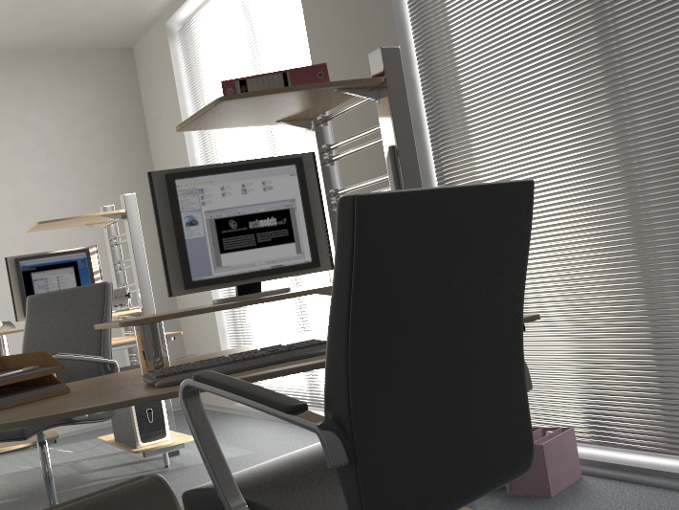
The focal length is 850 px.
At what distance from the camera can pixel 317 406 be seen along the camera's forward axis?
5.24m

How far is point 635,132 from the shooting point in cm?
293

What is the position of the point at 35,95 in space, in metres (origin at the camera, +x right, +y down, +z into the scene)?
(-2.34, -1.23, 6.61)

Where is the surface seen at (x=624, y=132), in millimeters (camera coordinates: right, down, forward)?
(994, -425, 2961)

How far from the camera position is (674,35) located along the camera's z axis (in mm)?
2742

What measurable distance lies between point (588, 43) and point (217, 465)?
7.13 ft

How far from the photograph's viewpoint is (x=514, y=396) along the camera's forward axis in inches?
64.7

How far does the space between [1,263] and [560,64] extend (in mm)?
4686

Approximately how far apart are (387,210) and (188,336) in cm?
574

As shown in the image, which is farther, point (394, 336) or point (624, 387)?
point (624, 387)

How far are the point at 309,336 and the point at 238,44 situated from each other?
10.8 feet

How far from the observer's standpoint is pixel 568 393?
3369 mm

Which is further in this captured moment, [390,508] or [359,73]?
[359,73]

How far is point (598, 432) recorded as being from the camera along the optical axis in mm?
3256

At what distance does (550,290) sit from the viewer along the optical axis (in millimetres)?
3380

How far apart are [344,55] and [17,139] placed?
332 cm

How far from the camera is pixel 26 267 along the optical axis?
4.91 metres

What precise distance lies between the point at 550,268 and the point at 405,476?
6.88 feet

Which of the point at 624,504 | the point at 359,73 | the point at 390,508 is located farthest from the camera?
the point at 359,73

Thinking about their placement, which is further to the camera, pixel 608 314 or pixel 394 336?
pixel 608 314

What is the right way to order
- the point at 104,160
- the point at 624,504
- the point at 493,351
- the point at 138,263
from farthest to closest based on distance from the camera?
the point at 104,160
the point at 138,263
the point at 624,504
the point at 493,351

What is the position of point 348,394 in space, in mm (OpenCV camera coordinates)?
(15, 223, 1346)

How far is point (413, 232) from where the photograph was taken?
1382 millimetres
